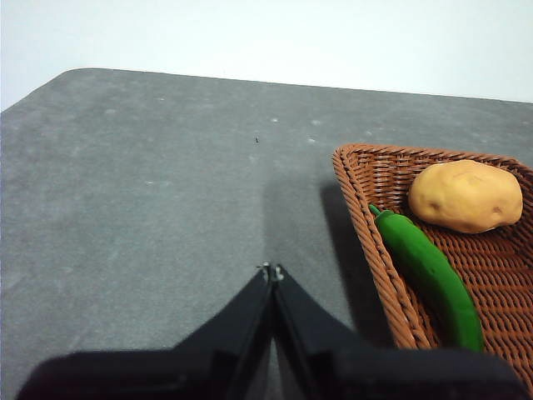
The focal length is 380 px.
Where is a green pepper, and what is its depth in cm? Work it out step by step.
Pixel: (425, 266)
Opposite edges: (412, 286), (448, 263)
Span in pixels = √((448 - 412)² + (286 - 263)²) = 43 px
True span ≈ 3.0 cm
Depth = focal length · true span / span in pixels = 380 · 3.0 / 43 = 26.5 cm
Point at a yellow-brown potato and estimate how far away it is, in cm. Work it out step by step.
Pixel: (467, 196)
Opposite edges: (457, 230), (476, 161)
Span in pixels = √((476 - 457)² + (230 - 161)²) = 72 px
True span ≈ 6.3 cm
Depth = focal length · true span / span in pixels = 380 · 6.3 / 72 = 33.2 cm
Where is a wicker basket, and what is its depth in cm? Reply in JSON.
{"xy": [493, 260], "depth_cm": 31.7}
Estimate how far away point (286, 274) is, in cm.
11.9
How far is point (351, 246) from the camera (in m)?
0.33
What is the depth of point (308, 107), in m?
0.64
